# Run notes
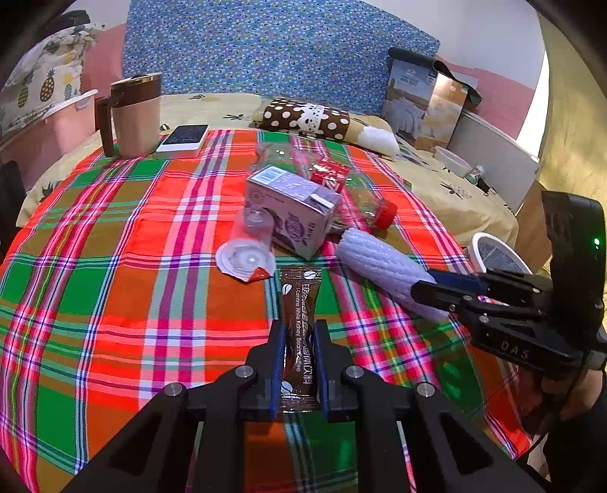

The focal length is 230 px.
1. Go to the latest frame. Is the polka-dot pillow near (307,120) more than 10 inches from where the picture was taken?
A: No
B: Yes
B: Yes
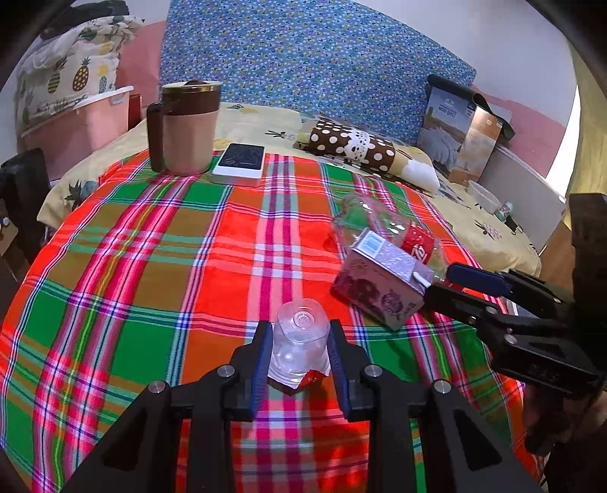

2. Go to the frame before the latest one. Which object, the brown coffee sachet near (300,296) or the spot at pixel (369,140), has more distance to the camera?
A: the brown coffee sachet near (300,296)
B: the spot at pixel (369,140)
B: the spot at pixel (369,140)
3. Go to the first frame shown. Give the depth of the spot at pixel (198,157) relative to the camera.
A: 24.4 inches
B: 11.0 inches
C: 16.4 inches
B: 11.0 inches
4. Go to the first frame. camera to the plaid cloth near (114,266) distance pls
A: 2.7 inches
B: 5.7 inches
B: 5.7 inches
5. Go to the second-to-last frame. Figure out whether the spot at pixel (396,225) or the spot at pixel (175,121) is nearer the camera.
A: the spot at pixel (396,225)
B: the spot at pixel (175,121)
A: the spot at pixel (396,225)
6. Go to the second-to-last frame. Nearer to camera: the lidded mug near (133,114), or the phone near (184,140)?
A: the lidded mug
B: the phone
A: the lidded mug
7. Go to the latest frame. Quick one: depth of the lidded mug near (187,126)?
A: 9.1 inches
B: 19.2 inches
A: 9.1 inches
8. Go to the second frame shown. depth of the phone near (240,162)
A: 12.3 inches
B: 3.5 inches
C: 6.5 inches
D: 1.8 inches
A: 12.3 inches
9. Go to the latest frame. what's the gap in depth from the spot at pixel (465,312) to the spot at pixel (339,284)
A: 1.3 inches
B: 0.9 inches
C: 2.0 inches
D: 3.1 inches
D: 3.1 inches
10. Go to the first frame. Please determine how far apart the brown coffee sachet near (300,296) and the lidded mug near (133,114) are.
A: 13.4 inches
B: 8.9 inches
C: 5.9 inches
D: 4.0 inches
A: 13.4 inches
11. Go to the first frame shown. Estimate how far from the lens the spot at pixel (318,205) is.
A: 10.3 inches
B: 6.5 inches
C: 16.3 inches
B: 6.5 inches
